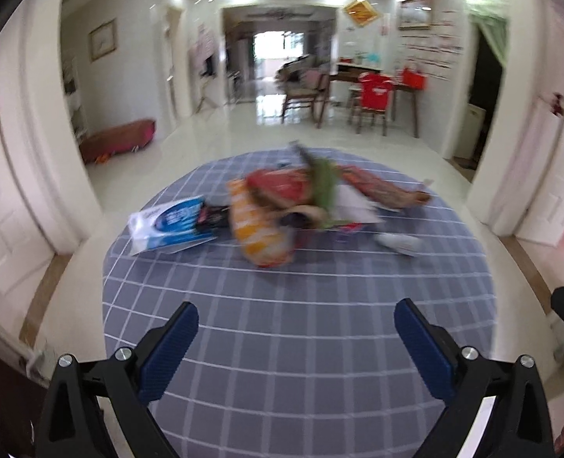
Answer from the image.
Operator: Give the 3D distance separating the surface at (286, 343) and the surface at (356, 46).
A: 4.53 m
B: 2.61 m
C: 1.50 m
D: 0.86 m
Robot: A
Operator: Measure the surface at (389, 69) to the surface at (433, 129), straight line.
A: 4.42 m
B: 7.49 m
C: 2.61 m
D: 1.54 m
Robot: D
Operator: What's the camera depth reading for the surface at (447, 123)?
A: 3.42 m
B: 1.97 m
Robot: B
